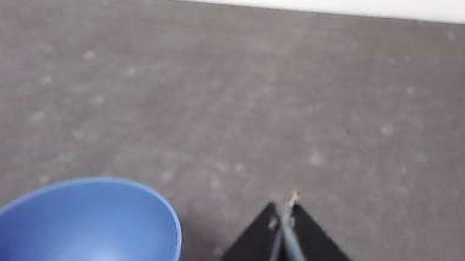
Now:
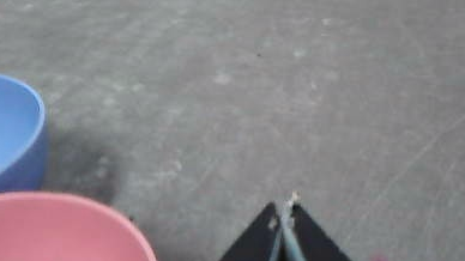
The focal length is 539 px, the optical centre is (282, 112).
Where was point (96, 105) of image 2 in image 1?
[204, 188]
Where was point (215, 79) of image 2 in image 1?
[309, 160]
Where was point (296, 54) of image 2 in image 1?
[384, 131]
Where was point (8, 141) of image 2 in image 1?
[142, 240]
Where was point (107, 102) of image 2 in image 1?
[214, 184]
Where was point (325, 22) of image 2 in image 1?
[409, 92]
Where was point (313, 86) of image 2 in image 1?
[404, 171]
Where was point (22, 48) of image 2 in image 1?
[131, 120]
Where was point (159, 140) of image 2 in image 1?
hidden
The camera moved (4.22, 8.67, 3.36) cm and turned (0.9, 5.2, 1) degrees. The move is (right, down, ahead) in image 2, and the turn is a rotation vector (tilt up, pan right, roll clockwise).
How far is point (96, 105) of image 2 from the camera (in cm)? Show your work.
Same point in image 1: (204, 188)
Lens distortion: small
Without the rotation = (204, 188) rotated by (-0.9, -5.2, -1) degrees = (154, 200)
Disparity in y = 200 - 105 = 95 px
Pixels from centre = 200 - 112 = 88 px
Depth = (focal length * move down - pixels from centre * move ahead) / disparity = (539 * 8.67 - 88 * 3.36) / 95 = (4673.13 - 295.68) / 95 = 4377.45 / 95 = 46.1 cm
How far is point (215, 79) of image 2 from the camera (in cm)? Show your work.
Same point in image 1: (309, 160)
Lens distortion: small
Without the rotation = (309, 160) rotated by (-0.9, -5.2, -1) degrees = (261, 168)
Disparity in y = 168 - 79 = 89 px
Pixels from centre = 168 - 112 = 56 px
Depth = (focal length * move down - pixels from centre * move ahead) / disparity = (539 * 8.67 - 56 * 3.36) / 89 = (4673.13 - 188.16) / 89 = 4484.97 / 89 = 50.4 cm
